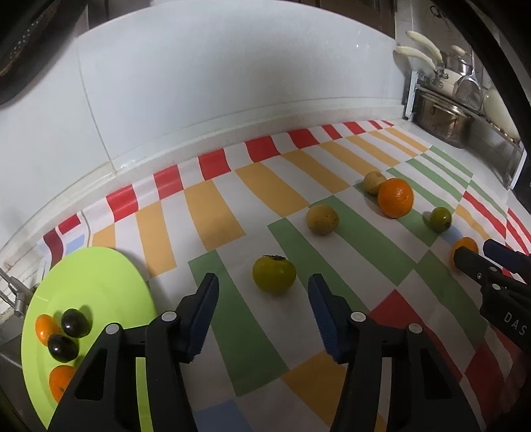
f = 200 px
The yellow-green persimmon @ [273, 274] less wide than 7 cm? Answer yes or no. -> yes
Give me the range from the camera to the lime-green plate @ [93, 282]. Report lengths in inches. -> roughly 5.4 in
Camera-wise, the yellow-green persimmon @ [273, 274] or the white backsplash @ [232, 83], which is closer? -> the yellow-green persimmon
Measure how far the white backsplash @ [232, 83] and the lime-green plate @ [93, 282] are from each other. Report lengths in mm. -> roughly 287 mm
